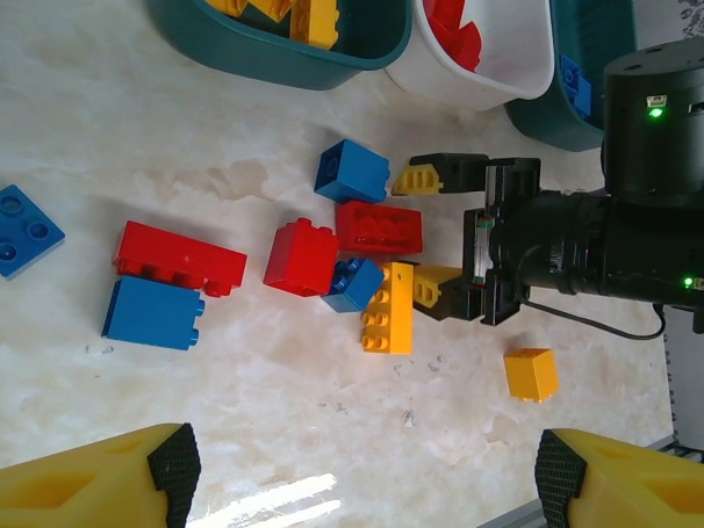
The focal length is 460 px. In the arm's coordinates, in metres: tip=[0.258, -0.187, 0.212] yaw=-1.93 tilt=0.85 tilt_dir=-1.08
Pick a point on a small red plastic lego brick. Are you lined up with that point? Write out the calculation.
Small red plastic lego brick: at (300, 267)
Spot straight below the gripper: (150, 386)
Offset right in the image ≈ 0.073 m
Offset up in the image ≈ 0.070 m
Image right, in the arm's axes = (cos(yaw), sin(yaw)) = (cos(-1.93), sin(-1.93)) = (-0.352, -0.936)
Image up, in the arm's axes = (-sin(yaw), cos(yaw)) = (0.936, -0.352)
Move = offset right × image right + offset up × image up = 0.073 × (-0.352, -0.936) + 0.070 × (0.936, -0.352) = (0.040, -0.093) m
New position = tip + move = (0.258, -0.187) + (0.040, -0.093) = (0.298, -0.280) m
Distance to move = √(0.040² + (-0.093)²) = 0.101 m
Lined up (within 0.02 m)? 0.101 ≥ 0.02, so no
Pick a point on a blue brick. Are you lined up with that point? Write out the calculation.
Blue brick: at (153, 313)
Spot straight below the gripper: (150, 386)
Offset right in the image ≈ -0.008 m
Offset up in the image ≈ 0.038 m
Image right, in the arm's axes = (cos(yaw), sin(yaw)) = (cos(-1.93), sin(-1.93)) = (-0.352, -0.936)
Image up, in the arm's axes = (-sin(yaw), cos(yaw)) = (0.936, -0.352)
Move = offset right × image right + offset up × image up = -0.008 × (-0.352, -0.936) + 0.038 × (0.936, -0.352) = (0.038, -0.006) m
New position = tip + move = (0.258, -0.187) + (0.038, -0.006) = (0.296, -0.193) m
Distance to move = √(0.038² + (-0.006)²) = 0.038 m
Lined up (within 0.02 m)? 0.038 ≥ 0.02, so no
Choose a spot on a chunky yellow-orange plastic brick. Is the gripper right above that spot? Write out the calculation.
Chunky yellow-orange plastic brick: at (388, 316)
Spot straight below the gripper: (150, 386)
Offset right in the image ≈ 0.143 m
Offset up in the image ≈ 0.044 m
Image right, in the arm's axes = (cos(yaw), sin(yaw)) = (cos(-1.93), sin(-1.93)) = (-0.352, -0.936)
Image up, in the arm's axes = (-sin(yaw), cos(yaw)) = (0.936, -0.352)
Move = offset right × image right + offset up × image up = 0.143 × (-0.352, -0.936) + 0.044 × (0.936, -0.352) = (-0.009, -0.149) m
New position = tip + move = (0.258, -0.187) + (-0.009, -0.149) = (0.249, -0.336) m
Distance to move = √((-0.009)² + (-0.149)²) = 0.149 m
Lined up (within 0.02 m)? 0.149 ≥ 0.02, so no
